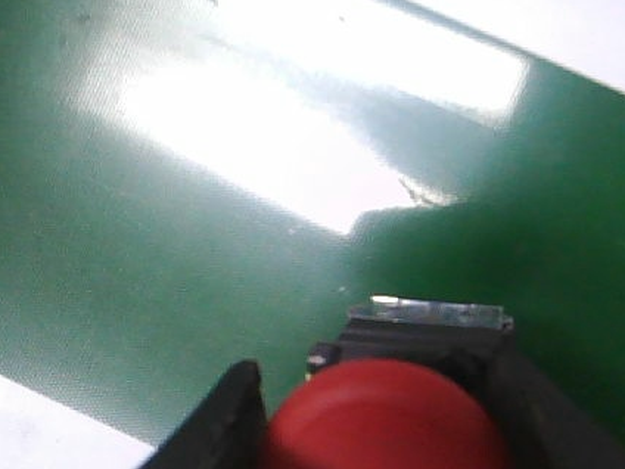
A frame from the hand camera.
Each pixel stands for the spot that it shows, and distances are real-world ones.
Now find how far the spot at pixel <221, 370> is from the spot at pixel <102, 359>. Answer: Around 36 mm.
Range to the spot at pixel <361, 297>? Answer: Maybe 213 mm.
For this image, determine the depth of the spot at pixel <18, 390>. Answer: About 305 mm from the camera.
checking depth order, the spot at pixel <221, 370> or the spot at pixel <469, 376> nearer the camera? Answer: The spot at pixel <469, 376> is closer.
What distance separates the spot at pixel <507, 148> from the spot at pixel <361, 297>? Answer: I'd say 61 mm.
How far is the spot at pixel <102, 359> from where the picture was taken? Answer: 225 mm.
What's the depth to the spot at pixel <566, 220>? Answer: 204 mm from the camera.
